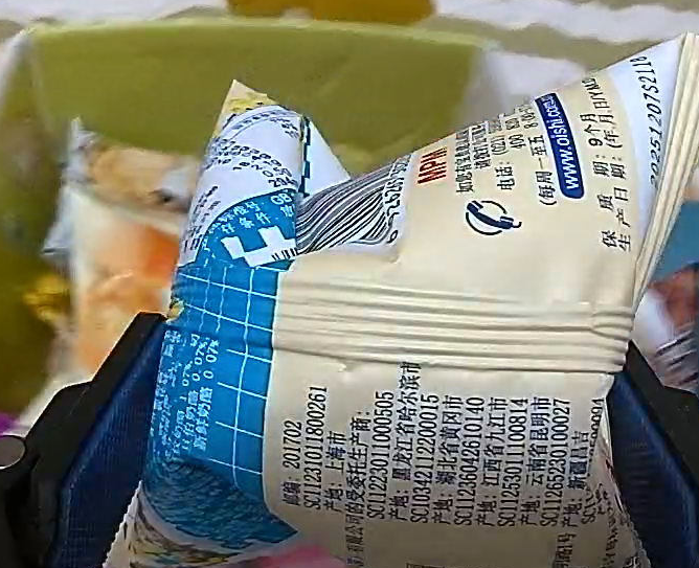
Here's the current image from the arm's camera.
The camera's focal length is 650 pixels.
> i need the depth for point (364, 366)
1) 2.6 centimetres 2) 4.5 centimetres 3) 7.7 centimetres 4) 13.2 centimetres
3
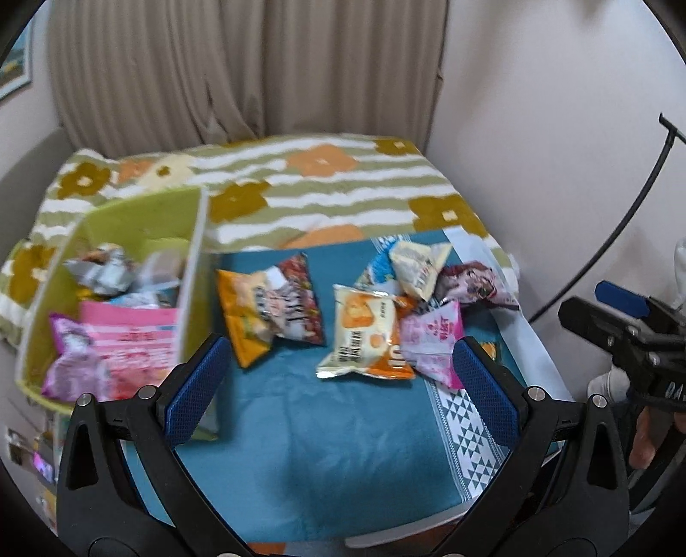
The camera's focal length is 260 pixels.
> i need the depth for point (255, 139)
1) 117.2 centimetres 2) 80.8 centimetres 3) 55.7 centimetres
1
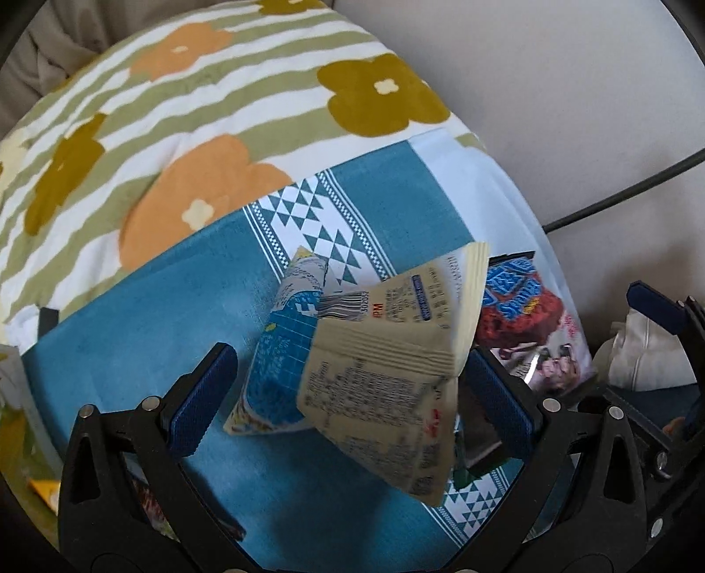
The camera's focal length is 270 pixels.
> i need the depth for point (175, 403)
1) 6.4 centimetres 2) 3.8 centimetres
1
